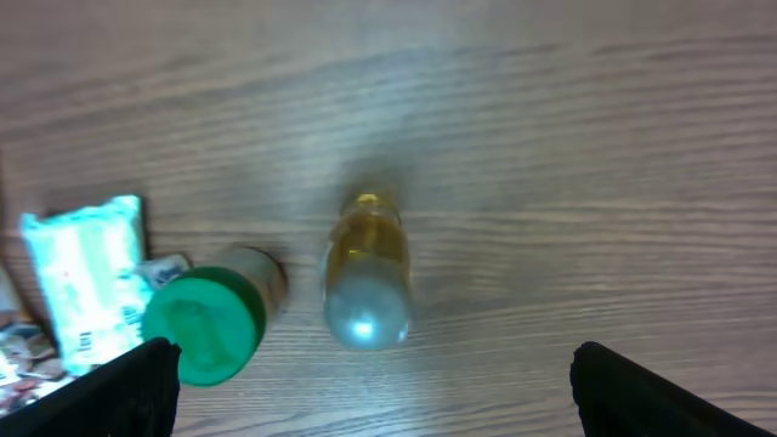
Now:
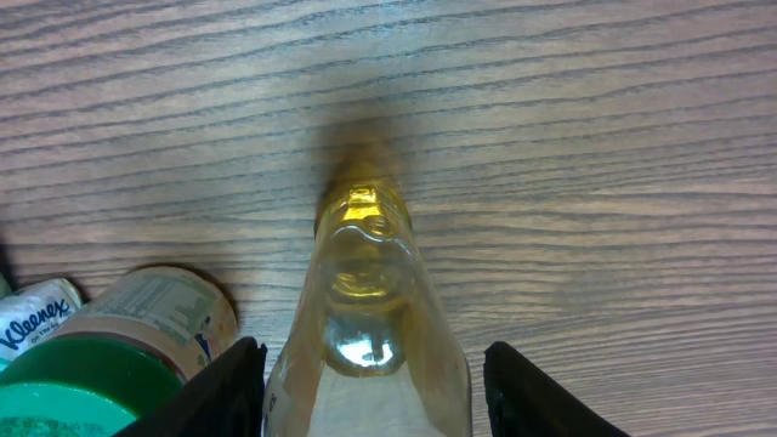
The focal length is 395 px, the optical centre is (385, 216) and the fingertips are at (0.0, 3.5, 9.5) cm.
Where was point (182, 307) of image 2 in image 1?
[258, 266]
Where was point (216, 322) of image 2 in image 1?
[276, 283]
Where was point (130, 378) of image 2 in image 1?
[239, 287]
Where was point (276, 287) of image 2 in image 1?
[312, 266]
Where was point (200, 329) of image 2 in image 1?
[268, 280]
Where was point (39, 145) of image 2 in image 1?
[179, 170]
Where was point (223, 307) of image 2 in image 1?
[279, 276]
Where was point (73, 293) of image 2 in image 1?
[185, 264]
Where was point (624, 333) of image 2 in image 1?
[557, 310]
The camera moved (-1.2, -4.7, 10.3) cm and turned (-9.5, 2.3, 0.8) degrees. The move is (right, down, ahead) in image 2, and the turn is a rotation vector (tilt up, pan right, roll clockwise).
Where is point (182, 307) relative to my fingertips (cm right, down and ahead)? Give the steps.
Same point in image 1: (258, 266)
Lens distortion: small
Without the rotation = (258, 266) rotated by (9.5, -2.3, -0.8) degrees = (242, 202)
Disparity in y = 202 - 307 = -105 px
Pixels from centre = 202 - 216 = -14 px
Depth = (focal length × move down - pixels from centre × move ahead) / disparity = (395 × (-4.7) - (-14) × 10.3) / (-105) = (-1856.5 - (-144.2)) / (-105) = -1712.3 / (-105) = 16.3 cm
Right of the camera = (x - centre x) × depth / focal length = (182 - 385) × 16.3 / 395 = -8.4 cm
Down from the camera = (y - centre y) × depth / focal length = (307 - 216) × 16.3 / 395 = 3.8 cm
From the fingertips = (right, down, depth) - fingertips = (-8.4, 3.8, 16.3) - (0.0, 3.5, 9.5) = (-8.4, 0.3, 6.8) cm
Would closing now pinch that exact spot? no
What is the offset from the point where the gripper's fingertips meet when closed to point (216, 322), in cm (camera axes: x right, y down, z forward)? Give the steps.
Same point in image 1: (276, 283)
Lens distortion: small
Without the rotation = (276, 283) rotated by (9.5, -2.3, -0.8) degrees = (261, 219)
Disparity in y = 219 - 322 = -103 px
Pixels from centre = 219 - 216 = 3 px
Depth = (focal length × move down - pixels from centre × move ahead) / disparity = (395 × (-4.7) - 3 × 10.3) / (-103) = (-1856.5 - 30.9) / (-103) = -1887.4 / (-103) = 18.3 cm
Right of the camera = (x - centre x) × depth / focal length = (216 - 385) × 18.3 / 395 = -7.8 cm
Down from the camera = (y - centre y) × depth / focal length = (322 - 216) × 18.3 / 395 = 4.9 cm
From the fingertips = (right, down, depth) - fingertips = (-7.8, 4.9, 18.3) - (0.0, 3.5, 9.5) = (-7.8, 1.4, 8.8) cm
Would closing now pinch that exact spot? no
